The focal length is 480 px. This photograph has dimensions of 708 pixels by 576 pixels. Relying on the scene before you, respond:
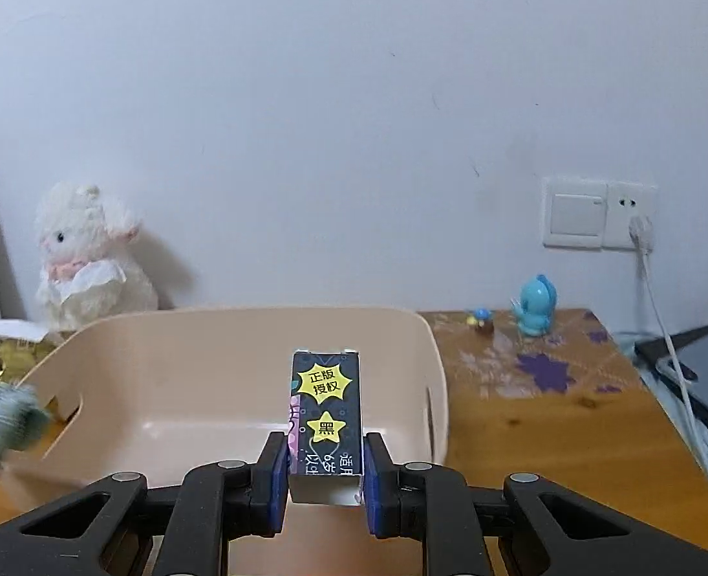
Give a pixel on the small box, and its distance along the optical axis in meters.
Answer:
[326, 418], 0.139 meters

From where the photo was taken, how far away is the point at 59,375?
0.34 metres

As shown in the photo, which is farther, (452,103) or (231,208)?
(231,208)

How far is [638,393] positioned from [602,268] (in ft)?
0.72

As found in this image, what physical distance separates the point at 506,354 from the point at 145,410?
1.277ft

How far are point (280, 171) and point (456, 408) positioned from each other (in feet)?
1.13

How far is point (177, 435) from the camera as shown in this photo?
417 millimetres

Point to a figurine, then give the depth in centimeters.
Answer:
[536,311], 54.9 centimeters

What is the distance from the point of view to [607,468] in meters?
0.35

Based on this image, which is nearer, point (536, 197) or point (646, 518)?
point (646, 518)

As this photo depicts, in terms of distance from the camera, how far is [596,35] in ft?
1.60

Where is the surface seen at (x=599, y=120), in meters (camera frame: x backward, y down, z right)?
(-0.531, -0.217, 0.309)

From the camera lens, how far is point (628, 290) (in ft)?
2.02

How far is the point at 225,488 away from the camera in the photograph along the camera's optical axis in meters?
0.09

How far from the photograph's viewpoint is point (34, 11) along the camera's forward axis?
0.49m

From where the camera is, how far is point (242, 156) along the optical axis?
0.57 meters

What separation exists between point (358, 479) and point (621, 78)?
603 mm

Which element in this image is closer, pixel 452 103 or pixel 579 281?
pixel 452 103

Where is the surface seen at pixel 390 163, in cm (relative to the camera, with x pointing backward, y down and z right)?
(-57.0, -15.0, 4.4)
